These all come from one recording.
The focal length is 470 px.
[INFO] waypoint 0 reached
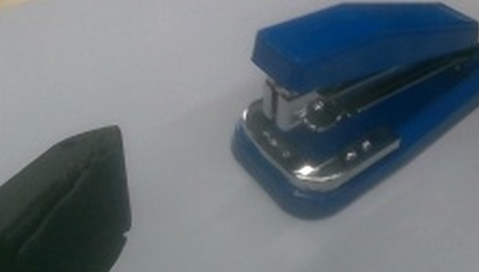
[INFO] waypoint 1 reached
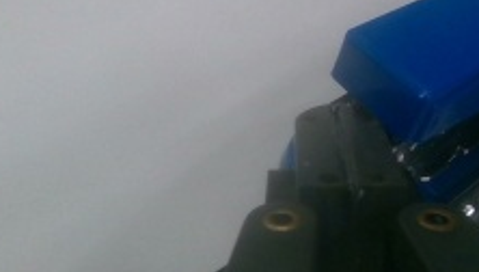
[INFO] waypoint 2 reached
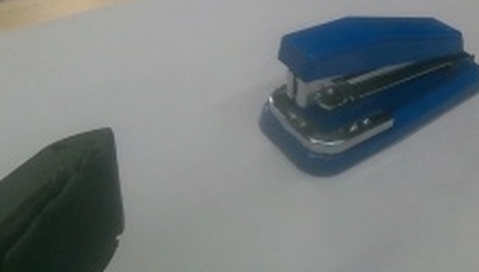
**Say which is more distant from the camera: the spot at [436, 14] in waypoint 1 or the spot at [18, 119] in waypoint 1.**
spot at [18, 119] in waypoint 1

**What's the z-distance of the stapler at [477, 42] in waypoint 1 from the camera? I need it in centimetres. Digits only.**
8.4

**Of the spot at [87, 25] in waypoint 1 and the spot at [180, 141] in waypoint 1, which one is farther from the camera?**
spot at [87, 25] in waypoint 1

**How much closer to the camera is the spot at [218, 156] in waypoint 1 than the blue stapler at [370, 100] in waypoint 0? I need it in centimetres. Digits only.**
3.5

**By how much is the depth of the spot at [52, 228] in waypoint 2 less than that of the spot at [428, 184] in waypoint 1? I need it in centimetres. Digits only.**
3.2

